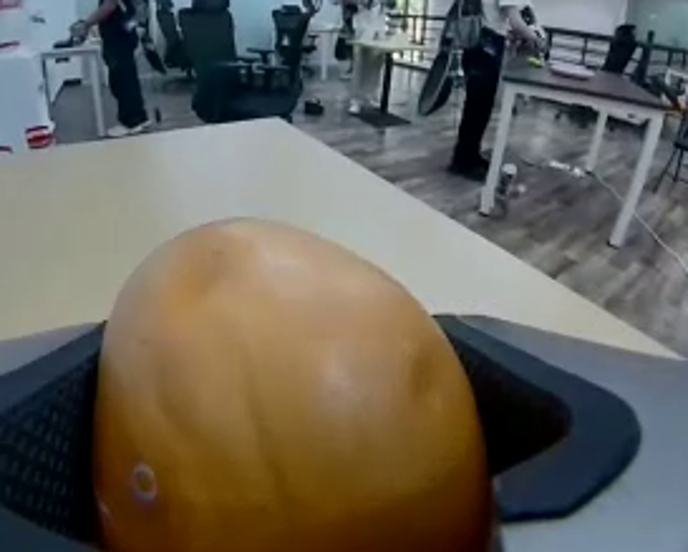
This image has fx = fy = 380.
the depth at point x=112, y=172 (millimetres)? 510 mm
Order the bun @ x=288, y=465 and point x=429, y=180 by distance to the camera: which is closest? the bun @ x=288, y=465
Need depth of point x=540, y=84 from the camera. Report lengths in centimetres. 146.9 cm
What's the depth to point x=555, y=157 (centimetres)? 271.3 cm
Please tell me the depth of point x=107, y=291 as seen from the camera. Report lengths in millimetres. 324 mm
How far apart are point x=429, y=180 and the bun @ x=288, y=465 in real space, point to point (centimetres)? 230.7 cm
